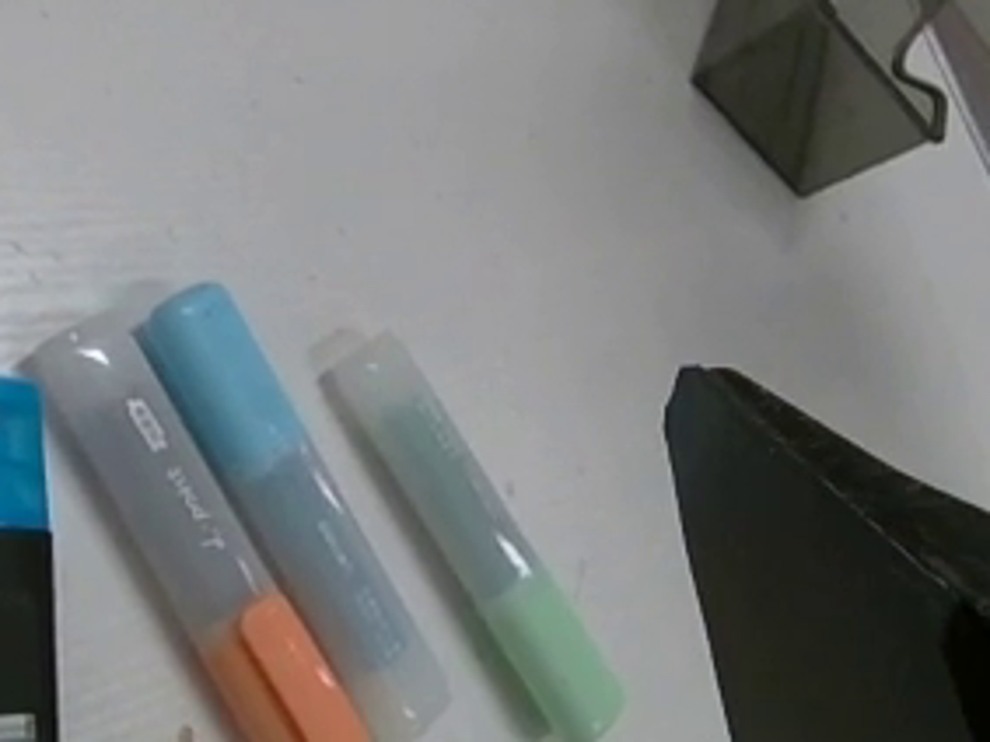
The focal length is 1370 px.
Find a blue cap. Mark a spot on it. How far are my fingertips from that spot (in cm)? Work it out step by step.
Where the fingertips would meet: pixel (316, 393), depth ≈ 14.9 cm
Blue cap: pixel (201, 344), depth ≈ 31.7 cm
Ahead = object depth − fingertip depth = 31.7 − 14.9 = 16.8 cm
Right of the fingertips ≈ -3.3 cm
Down from the fingertips ≈ 0.7 cm
Distance = √(ahead² + right² + down²) = √(16.8² + (-3.3)² + 0.7²) = 17.1 cm
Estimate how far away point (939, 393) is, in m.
0.584
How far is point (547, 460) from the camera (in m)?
0.403
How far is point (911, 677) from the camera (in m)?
0.083
